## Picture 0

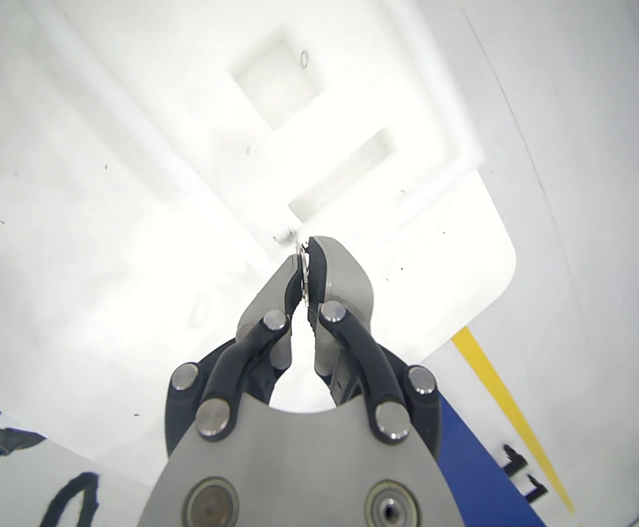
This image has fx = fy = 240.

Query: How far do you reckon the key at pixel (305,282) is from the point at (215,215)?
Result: 5.6 inches
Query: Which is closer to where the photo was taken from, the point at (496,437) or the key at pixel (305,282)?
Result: the key at pixel (305,282)
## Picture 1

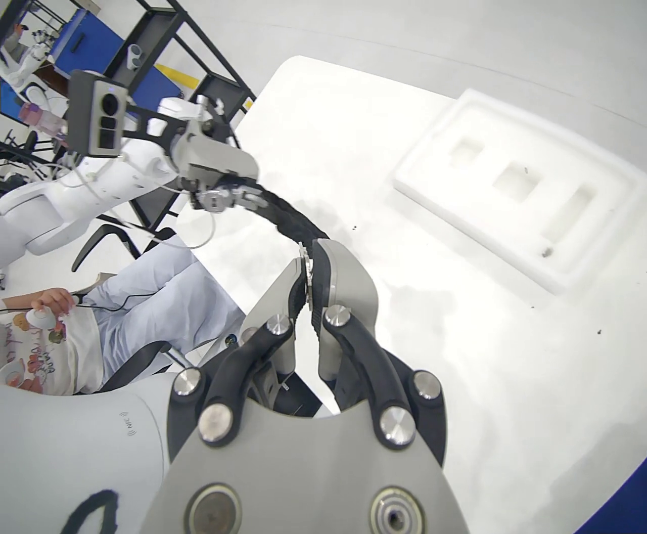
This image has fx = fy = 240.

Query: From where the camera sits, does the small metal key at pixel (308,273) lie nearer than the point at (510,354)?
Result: yes
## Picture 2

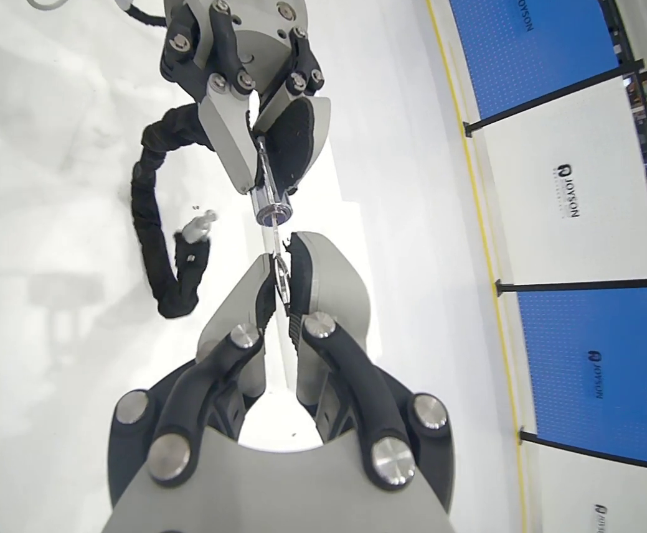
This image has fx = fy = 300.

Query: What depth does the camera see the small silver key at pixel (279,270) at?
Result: 4.7 inches
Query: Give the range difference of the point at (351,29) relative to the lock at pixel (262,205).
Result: 63.4 inches
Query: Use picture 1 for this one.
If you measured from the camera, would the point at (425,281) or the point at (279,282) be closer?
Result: the point at (279,282)
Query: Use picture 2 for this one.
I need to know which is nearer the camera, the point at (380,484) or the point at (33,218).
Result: the point at (380,484)
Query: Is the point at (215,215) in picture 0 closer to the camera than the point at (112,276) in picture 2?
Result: yes
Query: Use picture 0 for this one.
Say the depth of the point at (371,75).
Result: 7.6 inches
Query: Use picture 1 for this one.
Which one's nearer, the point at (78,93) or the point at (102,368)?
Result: the point at (78,93)
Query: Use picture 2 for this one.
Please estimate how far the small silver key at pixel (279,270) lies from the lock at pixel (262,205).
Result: 1.6 inches
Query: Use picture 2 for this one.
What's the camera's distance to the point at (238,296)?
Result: 4.1 inches
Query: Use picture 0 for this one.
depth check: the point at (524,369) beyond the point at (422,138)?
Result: yes
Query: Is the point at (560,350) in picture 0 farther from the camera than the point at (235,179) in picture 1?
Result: yes
